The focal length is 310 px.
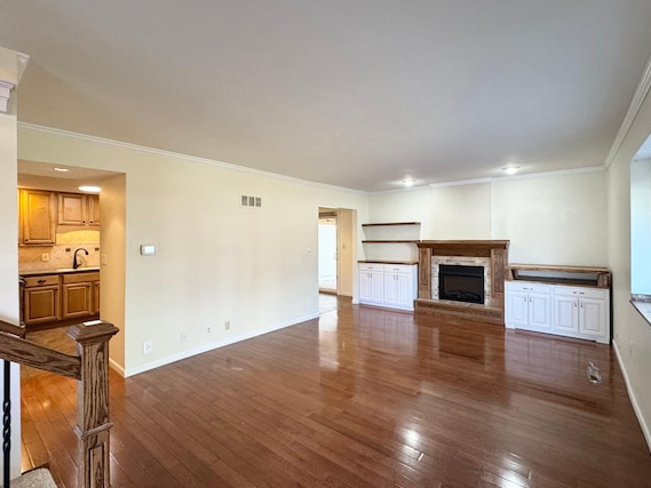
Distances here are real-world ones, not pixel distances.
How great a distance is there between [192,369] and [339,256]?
16.9 feet

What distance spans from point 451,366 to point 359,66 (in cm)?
331

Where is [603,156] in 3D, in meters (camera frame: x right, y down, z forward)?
(3.80, -1.20, 4.18)

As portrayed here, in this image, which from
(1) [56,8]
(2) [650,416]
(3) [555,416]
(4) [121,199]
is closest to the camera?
(1) [56,8]

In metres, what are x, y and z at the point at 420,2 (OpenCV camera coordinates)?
(0.45, -1.13, 1.48)

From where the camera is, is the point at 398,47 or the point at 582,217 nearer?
the point at 398,47

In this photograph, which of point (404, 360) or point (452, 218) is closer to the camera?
point (404, 360)

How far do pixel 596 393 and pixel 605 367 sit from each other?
86 cm

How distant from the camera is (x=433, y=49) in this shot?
6.05 ft

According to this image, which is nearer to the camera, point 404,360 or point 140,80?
point 140,80

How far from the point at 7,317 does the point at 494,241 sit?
608 cm

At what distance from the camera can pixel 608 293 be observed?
4269 millimetres

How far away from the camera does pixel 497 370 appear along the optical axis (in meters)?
3.50

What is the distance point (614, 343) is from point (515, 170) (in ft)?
9.31

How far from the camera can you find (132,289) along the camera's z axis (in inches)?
143

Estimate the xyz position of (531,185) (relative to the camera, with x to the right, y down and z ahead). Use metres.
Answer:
(3.63, -1.02, 5.42)

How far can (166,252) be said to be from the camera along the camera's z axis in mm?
3944

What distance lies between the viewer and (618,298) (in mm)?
3704

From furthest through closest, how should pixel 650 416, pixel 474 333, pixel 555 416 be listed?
1. pixel 474 333
2. pixel 555 416
3. pixel 650 416

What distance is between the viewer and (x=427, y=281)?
21.4 ft

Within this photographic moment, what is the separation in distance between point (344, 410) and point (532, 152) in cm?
388

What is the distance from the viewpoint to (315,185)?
6042mm

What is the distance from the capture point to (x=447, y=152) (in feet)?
13.2
